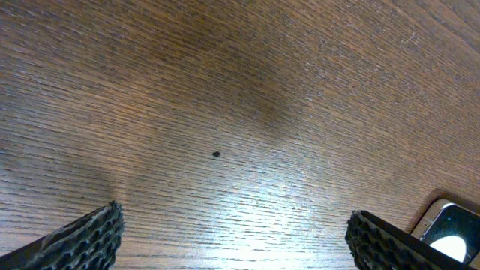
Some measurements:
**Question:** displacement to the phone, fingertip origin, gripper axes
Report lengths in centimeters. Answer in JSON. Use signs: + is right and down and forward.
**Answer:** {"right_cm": 14.5, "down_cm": 6.0, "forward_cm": 5.2}

